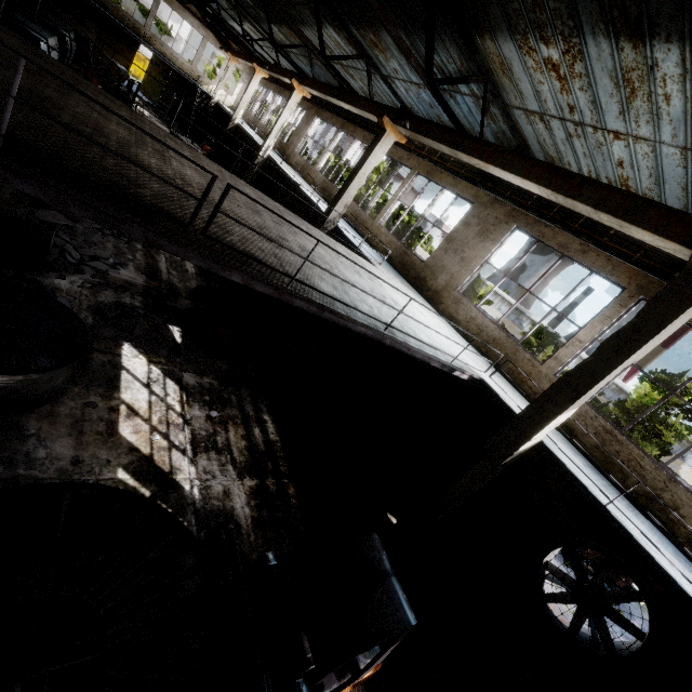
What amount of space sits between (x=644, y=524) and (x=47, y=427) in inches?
412

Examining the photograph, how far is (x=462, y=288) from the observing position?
1163 centimetres

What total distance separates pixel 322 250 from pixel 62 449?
562 cm

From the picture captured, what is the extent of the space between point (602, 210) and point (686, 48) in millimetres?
2252

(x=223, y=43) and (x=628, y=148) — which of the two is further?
(x=223, y=43)

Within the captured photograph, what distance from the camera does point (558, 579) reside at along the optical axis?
7812 mm

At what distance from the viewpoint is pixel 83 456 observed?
5.23 meters

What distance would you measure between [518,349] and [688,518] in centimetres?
478

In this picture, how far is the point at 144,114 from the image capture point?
27406 millimetres

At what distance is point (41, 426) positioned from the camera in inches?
204

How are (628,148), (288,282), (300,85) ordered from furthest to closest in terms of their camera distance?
(300,85) → (628,148) → (288,282)

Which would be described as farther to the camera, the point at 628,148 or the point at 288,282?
the point at 628,148

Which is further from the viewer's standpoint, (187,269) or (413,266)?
(413,266)

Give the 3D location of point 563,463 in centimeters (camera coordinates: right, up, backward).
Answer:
(391, -211, -621)

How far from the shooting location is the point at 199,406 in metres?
7.48

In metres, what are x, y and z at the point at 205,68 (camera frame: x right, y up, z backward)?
(-21.74, 43.06, -53.72)

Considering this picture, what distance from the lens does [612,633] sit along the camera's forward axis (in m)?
12.0

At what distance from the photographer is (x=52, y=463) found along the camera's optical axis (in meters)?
4.91

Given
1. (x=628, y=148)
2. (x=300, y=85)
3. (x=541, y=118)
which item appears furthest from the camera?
(x=300, y=85)

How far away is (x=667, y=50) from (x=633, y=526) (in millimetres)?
7413

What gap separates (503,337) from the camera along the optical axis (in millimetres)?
10141

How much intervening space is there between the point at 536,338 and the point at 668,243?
2088cm

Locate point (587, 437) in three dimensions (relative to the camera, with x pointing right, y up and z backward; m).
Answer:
(5.67, -2.14, -8.12)
